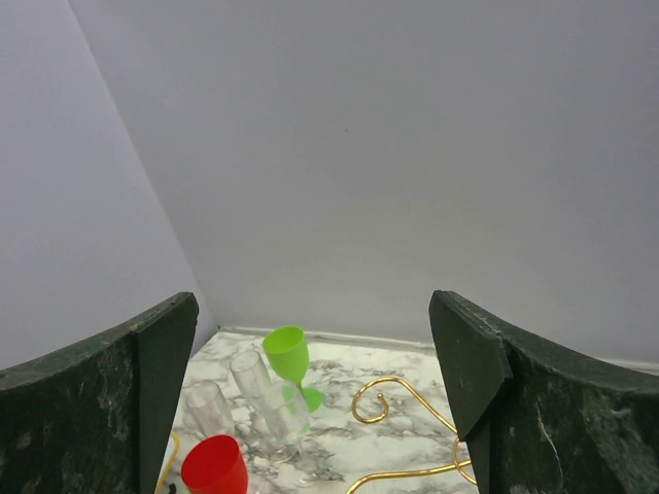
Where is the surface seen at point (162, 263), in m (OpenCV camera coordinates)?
(-0.446, 0.040, 1.064)

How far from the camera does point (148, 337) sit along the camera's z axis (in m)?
0.108

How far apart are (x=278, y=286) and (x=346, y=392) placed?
329 mm

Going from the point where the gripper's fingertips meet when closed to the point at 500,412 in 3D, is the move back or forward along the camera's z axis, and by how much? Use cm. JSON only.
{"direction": "back", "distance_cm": 5.7}

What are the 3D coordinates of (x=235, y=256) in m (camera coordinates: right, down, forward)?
(-0.249, 0.020, 1.051)

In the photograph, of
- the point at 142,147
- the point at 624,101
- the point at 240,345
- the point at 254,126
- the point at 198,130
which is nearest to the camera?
the point at 624,101

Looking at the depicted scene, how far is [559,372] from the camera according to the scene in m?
0.073

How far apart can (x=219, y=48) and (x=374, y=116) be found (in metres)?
0.338

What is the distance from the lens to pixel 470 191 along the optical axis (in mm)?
723

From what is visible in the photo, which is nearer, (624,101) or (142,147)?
(624,101)

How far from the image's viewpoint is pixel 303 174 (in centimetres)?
84.7

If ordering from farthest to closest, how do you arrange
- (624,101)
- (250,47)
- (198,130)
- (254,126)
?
(198,130) → (254,126) → (250,47) → (624,101)

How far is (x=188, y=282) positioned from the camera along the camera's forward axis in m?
1.141

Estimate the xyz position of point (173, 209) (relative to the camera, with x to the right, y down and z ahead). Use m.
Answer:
(-0.414, -0.104, 1.060)

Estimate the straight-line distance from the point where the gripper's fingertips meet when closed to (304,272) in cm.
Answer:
83.2

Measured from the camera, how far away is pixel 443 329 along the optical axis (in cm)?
13.4

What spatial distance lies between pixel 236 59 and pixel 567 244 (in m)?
0.702

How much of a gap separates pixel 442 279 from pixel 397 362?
20.9cm

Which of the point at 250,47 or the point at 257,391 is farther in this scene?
the point at 250,47

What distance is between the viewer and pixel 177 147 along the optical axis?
954 mm

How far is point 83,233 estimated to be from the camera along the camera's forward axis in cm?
88.2

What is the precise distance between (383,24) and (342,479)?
74.7cm

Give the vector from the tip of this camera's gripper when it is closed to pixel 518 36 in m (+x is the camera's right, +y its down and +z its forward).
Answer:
(0.280, -0.328, 0.436)

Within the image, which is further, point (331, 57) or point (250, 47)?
point (250, 47)

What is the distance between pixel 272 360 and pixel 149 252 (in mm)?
488

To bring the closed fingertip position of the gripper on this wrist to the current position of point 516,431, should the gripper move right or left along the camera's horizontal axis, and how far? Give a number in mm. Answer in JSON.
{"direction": "right", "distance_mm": 46}

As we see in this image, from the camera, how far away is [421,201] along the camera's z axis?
2.524 ft
